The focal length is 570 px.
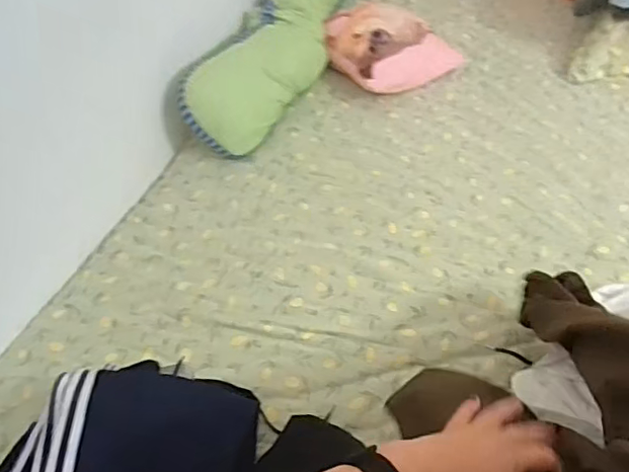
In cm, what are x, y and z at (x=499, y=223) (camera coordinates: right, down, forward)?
(36.7, -2.4, 109.6)

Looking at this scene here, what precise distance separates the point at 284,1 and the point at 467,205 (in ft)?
2.162

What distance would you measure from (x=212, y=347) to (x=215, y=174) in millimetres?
426

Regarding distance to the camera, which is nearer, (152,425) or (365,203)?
(152,425)

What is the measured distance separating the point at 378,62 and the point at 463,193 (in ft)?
1.266

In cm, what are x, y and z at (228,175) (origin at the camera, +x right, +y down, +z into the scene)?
(-16.7, -11.5, 123.7)

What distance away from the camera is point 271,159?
124.7 cm

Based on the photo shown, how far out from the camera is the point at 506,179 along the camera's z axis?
116.5 centimetres

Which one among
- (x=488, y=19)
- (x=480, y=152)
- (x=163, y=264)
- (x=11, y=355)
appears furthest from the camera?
(x=488, y=19)

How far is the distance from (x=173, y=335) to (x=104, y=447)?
0.268m

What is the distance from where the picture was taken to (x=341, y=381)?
887 mm

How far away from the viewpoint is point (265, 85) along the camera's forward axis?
4.207 feet

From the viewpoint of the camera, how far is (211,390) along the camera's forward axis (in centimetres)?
76.6

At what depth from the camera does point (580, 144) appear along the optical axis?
121.2 centimetres

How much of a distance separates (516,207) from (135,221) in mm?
747

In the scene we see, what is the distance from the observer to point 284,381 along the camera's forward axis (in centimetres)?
89.5

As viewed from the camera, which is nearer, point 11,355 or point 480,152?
point 11,355

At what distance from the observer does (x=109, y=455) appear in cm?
72.6

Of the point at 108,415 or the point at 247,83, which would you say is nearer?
the point at 108,415

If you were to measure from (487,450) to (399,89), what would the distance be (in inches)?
41.80

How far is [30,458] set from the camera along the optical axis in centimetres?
72.9

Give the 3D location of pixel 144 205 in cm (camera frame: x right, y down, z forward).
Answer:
(-32.9, -5.2, 122.0)

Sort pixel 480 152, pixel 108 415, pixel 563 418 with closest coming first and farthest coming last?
pixel 563 418
pixel 108 415
pixel 480 152
